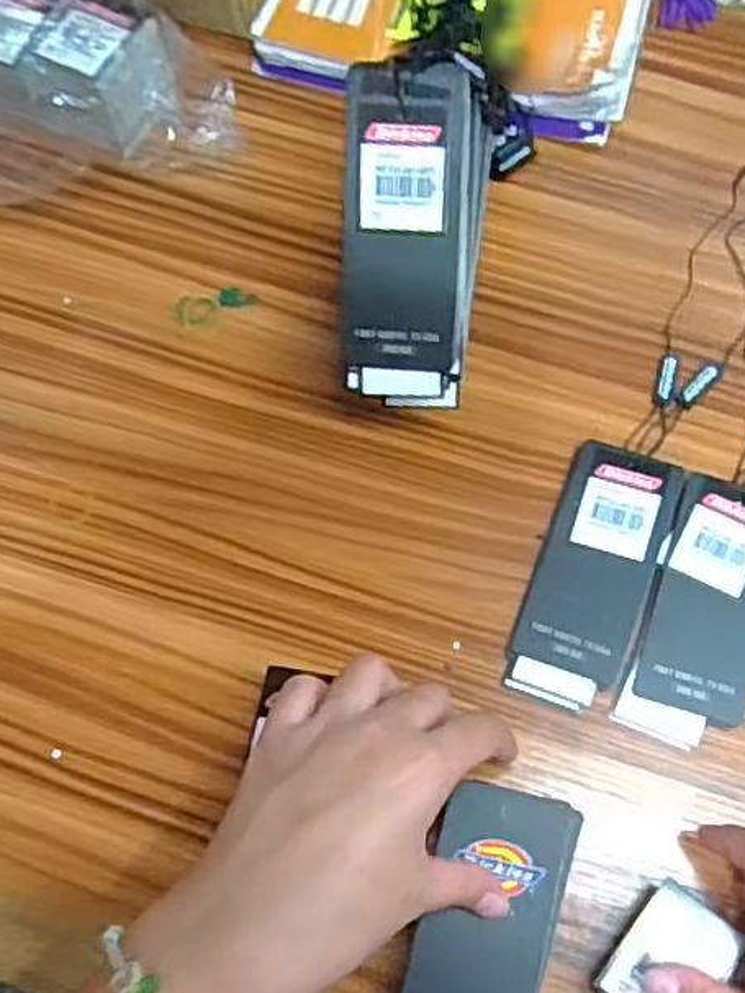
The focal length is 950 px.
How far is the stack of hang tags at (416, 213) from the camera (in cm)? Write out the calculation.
Edge pixels: (423, 65), (408, 408)
Physical size ≈ 15.6 cm
Size in the image = √((423 − 408)² + (408 − 65)²) = 343 px
Depth = focal length × physical size ÷ size in the image = 950 × 15.6 ÷ 343 = 43.2 cm
